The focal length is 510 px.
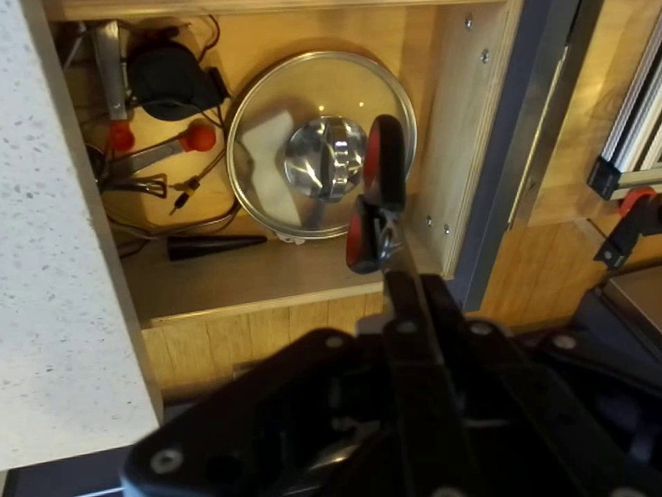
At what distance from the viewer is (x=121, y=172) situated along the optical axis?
0.434 meters

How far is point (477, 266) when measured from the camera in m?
0.459

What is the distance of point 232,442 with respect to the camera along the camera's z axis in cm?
8.9

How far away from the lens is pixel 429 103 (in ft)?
1.543

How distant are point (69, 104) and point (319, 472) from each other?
9.19 inches

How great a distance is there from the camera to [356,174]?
0.438 metres

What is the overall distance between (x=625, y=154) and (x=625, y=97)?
60mm

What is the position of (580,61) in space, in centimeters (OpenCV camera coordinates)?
(24.4, -18.4, 50.3)

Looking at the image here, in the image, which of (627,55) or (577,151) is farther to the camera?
(577,151)

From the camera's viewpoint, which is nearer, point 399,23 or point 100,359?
point 100,359

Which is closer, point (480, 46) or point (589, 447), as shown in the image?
point (589, 447)

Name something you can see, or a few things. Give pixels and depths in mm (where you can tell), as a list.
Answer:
- clear lid (307,86)
- shiny knob (318,159): 432 mm

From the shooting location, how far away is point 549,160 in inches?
22.80

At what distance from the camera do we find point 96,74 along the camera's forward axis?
1.229 feet

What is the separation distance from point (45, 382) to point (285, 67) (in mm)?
296

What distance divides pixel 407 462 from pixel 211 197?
0.432m

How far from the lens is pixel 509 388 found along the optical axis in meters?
0.098

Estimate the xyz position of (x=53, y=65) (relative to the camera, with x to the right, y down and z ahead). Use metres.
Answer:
(-0.134, -0.088, 0.242)
